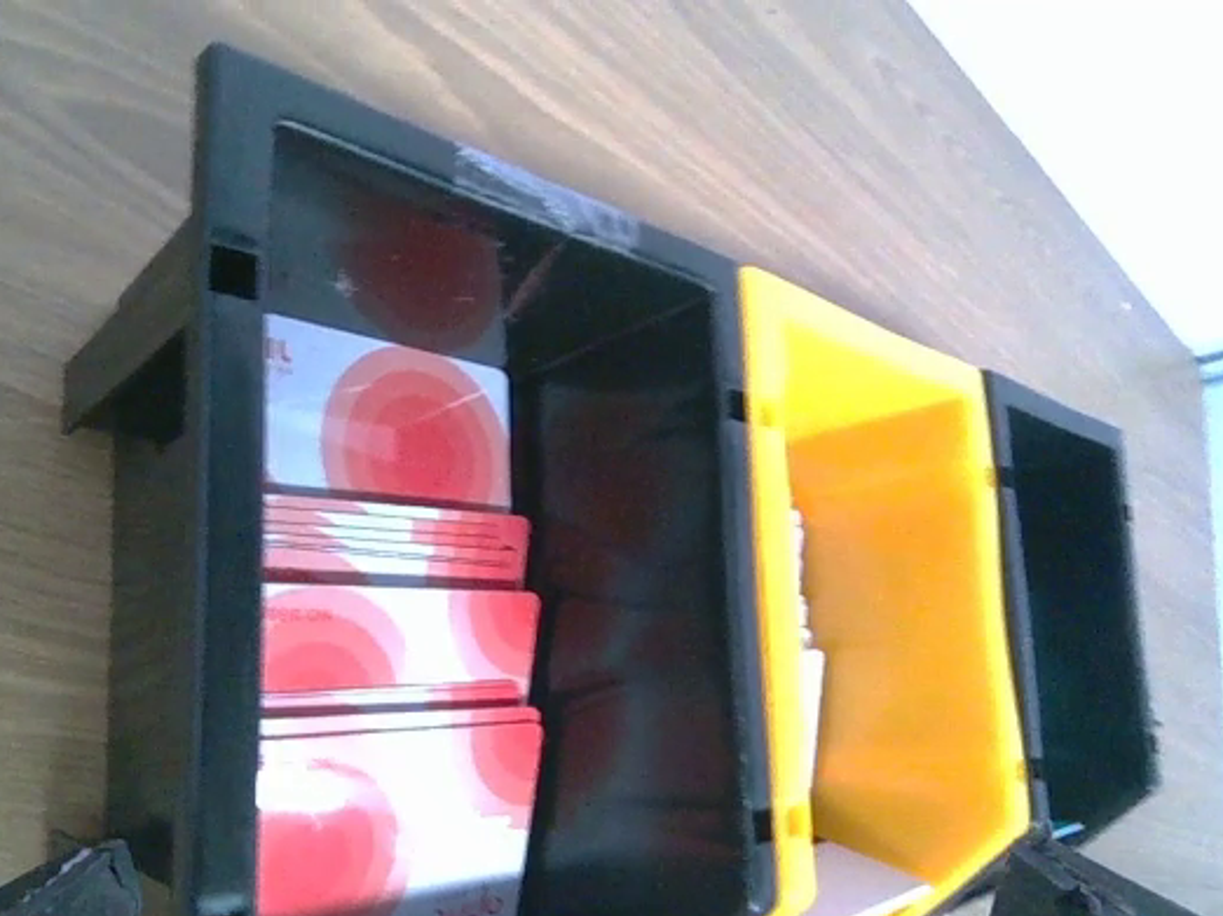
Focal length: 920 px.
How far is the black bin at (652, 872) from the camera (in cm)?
18.3
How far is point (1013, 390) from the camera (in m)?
0.29
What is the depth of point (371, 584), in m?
0.20
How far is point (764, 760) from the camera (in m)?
0.19
